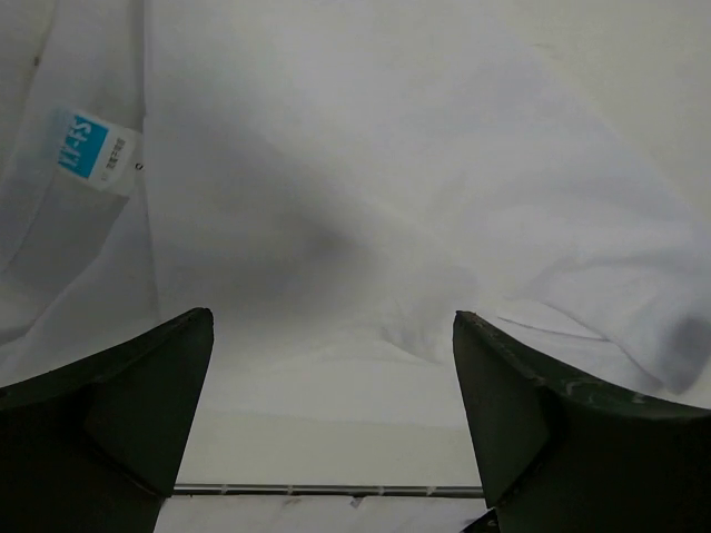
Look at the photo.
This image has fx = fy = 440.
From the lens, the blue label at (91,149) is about 0.148 m away.
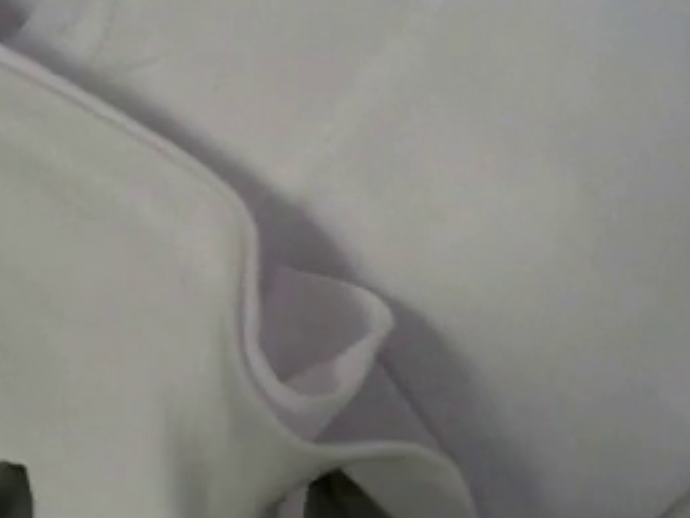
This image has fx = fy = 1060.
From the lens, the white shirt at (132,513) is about 0.211 m away.
